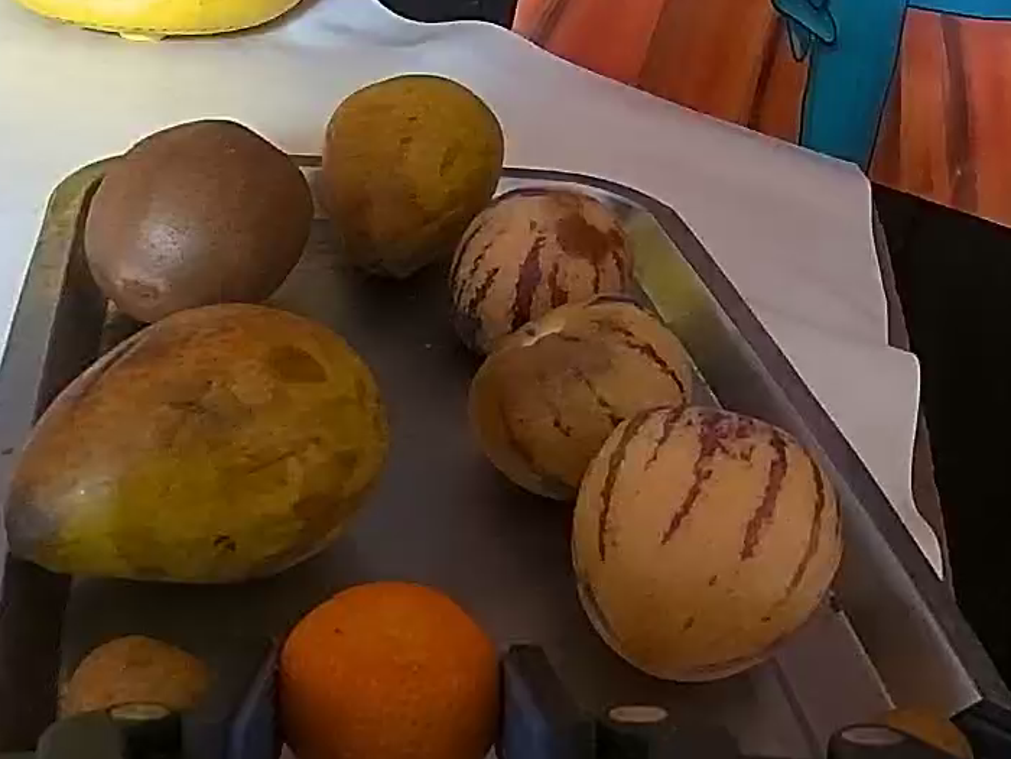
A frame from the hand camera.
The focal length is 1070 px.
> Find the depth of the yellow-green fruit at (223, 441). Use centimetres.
17.9 centimetres
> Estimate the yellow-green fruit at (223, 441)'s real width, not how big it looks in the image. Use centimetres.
6.5 centimetres
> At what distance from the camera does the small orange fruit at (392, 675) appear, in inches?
5.3 inches
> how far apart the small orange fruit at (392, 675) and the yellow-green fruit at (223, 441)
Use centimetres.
6.0 centimetres
